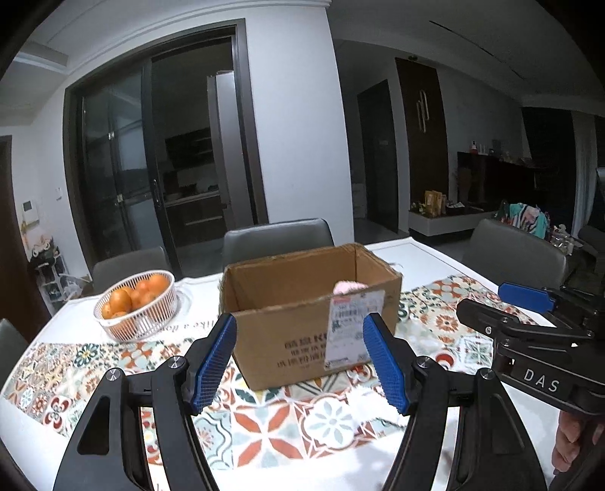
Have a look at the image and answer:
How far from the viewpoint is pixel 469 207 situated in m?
2.355

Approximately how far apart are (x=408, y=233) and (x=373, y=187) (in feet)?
3.569

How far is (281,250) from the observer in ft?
2.498

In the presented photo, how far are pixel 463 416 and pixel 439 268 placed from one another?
617 millimetres

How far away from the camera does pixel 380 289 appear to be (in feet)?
0.903

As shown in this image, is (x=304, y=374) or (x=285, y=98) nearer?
(x=304, y=374)

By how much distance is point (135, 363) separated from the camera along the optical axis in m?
0.354

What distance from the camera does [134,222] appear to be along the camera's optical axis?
1.416 meters

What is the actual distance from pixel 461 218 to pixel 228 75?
8.925 feet

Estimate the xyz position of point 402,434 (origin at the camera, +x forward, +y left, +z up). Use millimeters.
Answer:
(208, -130, -224)

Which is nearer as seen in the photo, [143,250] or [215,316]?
[215,316]

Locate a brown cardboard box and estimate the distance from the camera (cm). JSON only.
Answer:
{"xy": [303, 333], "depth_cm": 27.4}

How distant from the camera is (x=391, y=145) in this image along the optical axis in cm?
258.7

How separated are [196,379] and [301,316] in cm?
19.9

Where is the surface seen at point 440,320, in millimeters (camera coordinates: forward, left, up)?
(389, -281, -126)

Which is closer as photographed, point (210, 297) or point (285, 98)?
point (210, 297)

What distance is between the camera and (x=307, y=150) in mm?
1384

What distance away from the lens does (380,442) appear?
0.205 meters
